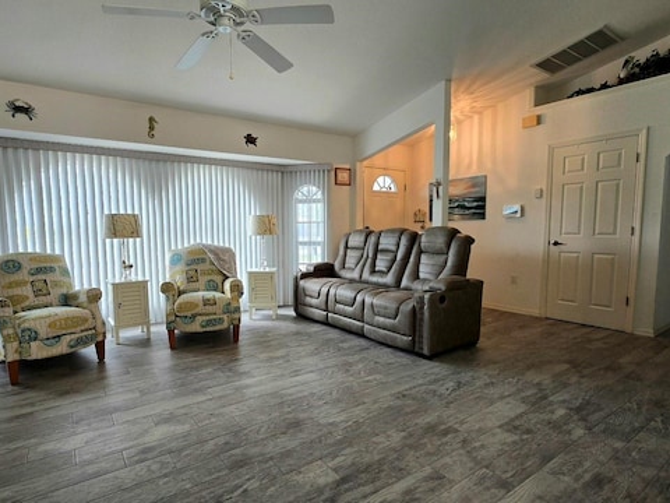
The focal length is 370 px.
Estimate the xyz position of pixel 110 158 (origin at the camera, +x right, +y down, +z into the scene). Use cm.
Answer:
(-267, -110, 412)

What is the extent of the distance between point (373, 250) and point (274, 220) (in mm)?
1370

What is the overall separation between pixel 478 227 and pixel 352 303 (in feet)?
8.93

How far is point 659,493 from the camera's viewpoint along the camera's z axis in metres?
1.78

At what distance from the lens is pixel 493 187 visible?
5.47 m

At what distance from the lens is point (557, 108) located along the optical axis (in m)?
4.76

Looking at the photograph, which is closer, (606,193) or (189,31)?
(189,31)

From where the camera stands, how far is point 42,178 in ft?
12.1

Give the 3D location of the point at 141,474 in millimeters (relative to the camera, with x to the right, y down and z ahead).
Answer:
(-961, 1101, 1733)

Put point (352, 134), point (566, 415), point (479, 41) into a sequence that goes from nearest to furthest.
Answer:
1. point (566, 415)
2. point (479, 41)
3. point (352, 134)

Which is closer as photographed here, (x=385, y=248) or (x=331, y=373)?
(x=331, y=373)

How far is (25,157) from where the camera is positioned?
360cm

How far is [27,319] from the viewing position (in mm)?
2756

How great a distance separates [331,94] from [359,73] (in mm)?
492

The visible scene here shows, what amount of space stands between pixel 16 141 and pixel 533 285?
20.6ft

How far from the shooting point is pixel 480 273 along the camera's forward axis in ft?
18.8

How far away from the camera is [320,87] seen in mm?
4079

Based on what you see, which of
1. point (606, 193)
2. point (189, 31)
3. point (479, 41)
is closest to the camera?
point (189, 31)

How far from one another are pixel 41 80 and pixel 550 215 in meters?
5.79

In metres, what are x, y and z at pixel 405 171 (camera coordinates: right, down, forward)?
(1.25, -1.47, 6.86)

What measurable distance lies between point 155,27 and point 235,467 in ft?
10.3

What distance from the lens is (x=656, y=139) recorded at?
4.09 metres

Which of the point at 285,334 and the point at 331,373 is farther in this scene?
the point at 285,334
